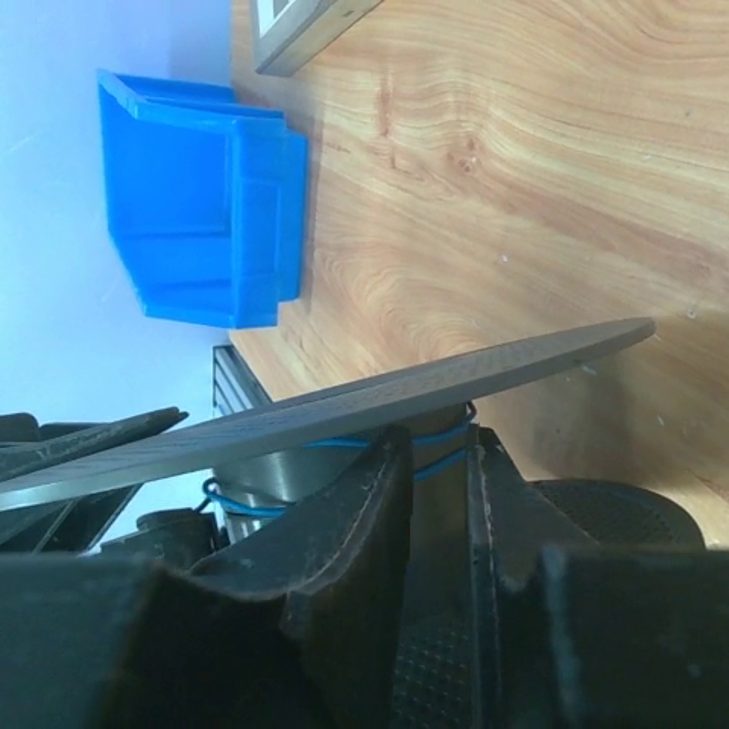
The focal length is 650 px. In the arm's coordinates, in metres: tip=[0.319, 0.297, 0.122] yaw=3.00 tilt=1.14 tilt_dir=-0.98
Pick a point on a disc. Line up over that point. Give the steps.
Disc: at (347, 409)
Spot straight below the gripper: (442, 438)
Offset right in the image ~ 0.001 m
Offset up in the image ~ 0.010 m
Image right, in the arm's axes = (cos(yaw), sin(yaw)) = (cos(3.00), sin(3.00)) = (-0.990, 0.141)
Image up, in the arm's axes = (-sin(yaw), cos(yaw)) = (-0.141, -0.990)
Move = offset right * image right + offset up * image up = 0.001 * (-0.990, 0.141) + 0.010 * (-0.141, -0.990) = (-0.002, -0.010) m
Target = tip + move = (0.319, 0.297) + (-0.002, -0.010) = (0.317, 0.287) m
Distance to move = sqrt((-0.002)**2 + (-0.010)**2) = 0.010 m
Lined up before moving (within 0.02 m)? 0.010 < 0.02, so yes
